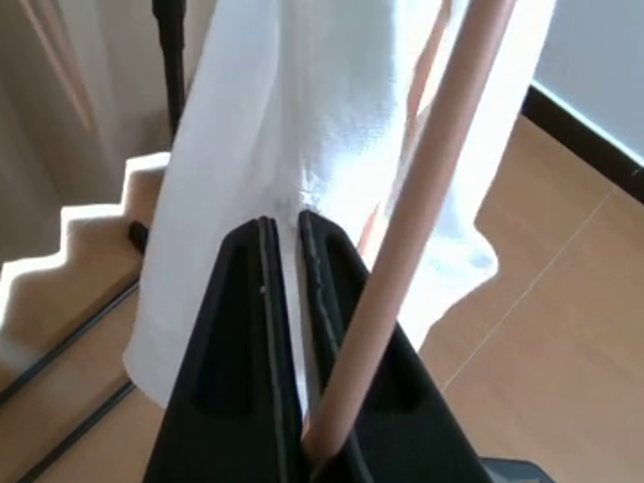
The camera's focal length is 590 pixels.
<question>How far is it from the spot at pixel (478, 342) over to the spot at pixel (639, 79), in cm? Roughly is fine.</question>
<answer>68 cm</answer>
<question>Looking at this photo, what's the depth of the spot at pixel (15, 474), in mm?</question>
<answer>1009 mm</answer>
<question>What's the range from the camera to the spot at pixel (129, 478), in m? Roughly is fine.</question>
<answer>1.05 m</answer>
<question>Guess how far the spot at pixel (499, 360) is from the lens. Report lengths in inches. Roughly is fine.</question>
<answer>51 in</answer>
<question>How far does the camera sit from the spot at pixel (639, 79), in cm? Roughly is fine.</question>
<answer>139 cm</answer>
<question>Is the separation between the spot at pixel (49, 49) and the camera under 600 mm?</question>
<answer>No</answer>
